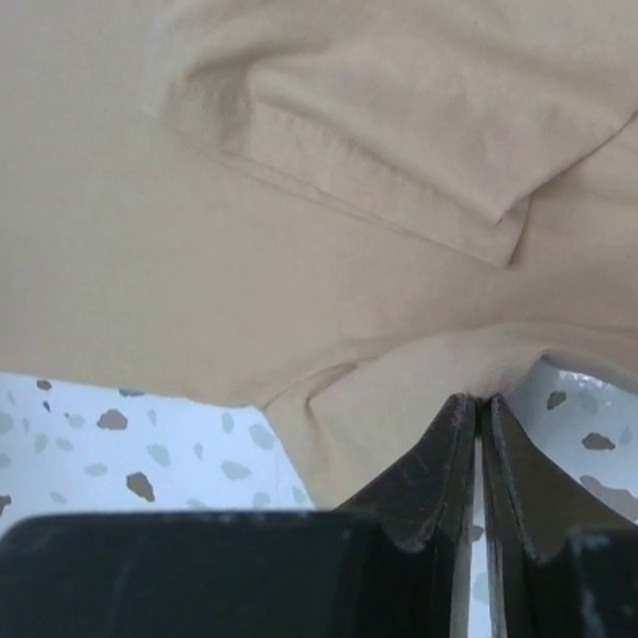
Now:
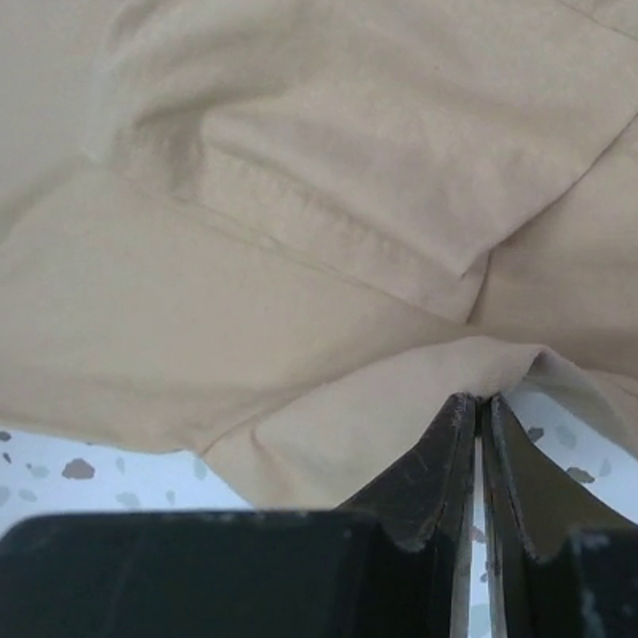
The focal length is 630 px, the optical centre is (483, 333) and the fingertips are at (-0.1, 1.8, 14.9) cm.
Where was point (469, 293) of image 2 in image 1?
[509, 238]
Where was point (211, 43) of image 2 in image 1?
out of view
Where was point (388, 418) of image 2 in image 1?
[416, 395]
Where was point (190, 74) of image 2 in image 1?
[240, 27]
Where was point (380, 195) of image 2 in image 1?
[420, 145]
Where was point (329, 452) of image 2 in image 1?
[365, 425]
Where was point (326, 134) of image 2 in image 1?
[368, 87]
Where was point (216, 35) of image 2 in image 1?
out of view
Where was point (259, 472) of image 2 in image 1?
[306, 436]
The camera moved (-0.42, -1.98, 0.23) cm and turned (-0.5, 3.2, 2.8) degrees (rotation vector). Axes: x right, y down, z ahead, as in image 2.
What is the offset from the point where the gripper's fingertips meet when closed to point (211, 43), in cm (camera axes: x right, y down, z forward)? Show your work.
Same point in image 1: out of view, so can't triangulate
Depth ~ 24.2 cm
Right of the camera ~ -10.6 cm
Down from the camera ~ -11.3 cm
Offset = (right, down, depth) - fingertips = (-10.6, -11.3, 24.2) - (-0.1, 1.8, 14.9) = (-10.5, -13.1, 9.3) cm
Would closing now pinch that exact spot? no
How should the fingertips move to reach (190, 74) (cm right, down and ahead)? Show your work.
Same point in image 1: (240, 27)
Lens distortion: small
With the camera's turn undone = (240, 27) rotated by (0.5, -3.2, -2.8) degrees = (182, 26)
Parallax in y = 26 - 74 = -48 px
Pixels from centre = 26 - 333 = -307 px
Depth = (focal length * move down - pixels from centre * move ahead) / parallax = (630 * (-1.98) - (-307) * 0.23) / (-48) = (-1247.4 - (-70.61)) / (-48) = -1176.79 / (-48) = 24.5 cm
Right of the camera ~ -11.6 cm
Down from the camera ~ -10.3 cm
Offset = (right, down, depth) - fingertips = (-11.6, -10.3, 24.5) - (-0.1, 1.8, 14.9) = (-11.5, -12.1, 9.6) cm
Would closing now pinch that exact spot? no
